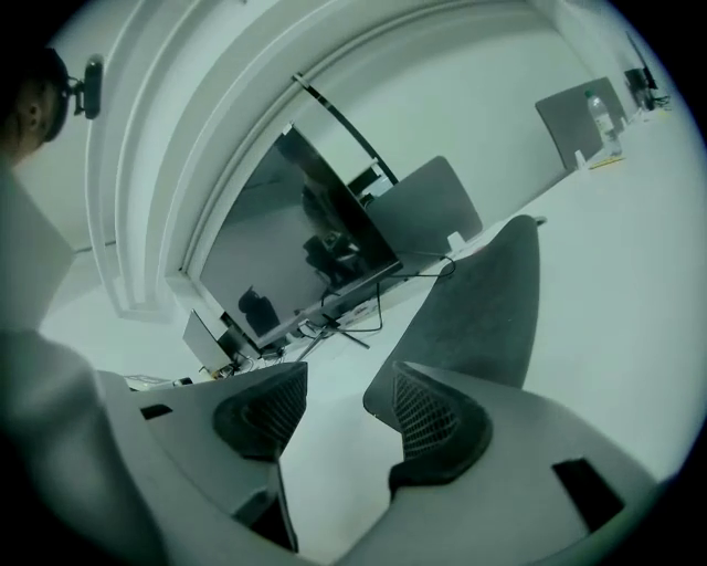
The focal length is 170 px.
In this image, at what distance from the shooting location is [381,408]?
204mm

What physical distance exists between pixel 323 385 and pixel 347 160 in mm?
818

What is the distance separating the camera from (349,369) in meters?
0.330

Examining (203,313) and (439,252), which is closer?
(439,252)

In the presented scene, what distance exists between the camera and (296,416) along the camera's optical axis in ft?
0.245

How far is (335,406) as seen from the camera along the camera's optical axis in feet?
0.854

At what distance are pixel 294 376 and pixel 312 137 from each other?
91.5cm

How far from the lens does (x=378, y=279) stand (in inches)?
13.65

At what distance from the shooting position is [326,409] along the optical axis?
0.265 m

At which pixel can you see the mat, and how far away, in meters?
[487, 299], 0.210 meters

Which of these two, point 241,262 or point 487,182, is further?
point 487,182

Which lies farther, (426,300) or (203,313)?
(203,313)

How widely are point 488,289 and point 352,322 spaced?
1.234 ft

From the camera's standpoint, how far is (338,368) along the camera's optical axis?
0.356 metres

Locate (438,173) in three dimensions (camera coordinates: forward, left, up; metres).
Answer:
(0.359, -0.222, 0.275)

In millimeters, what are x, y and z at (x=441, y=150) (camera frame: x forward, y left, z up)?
(533, -366, 526)

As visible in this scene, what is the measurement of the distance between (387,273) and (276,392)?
302 millimetres

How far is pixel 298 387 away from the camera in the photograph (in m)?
0.081
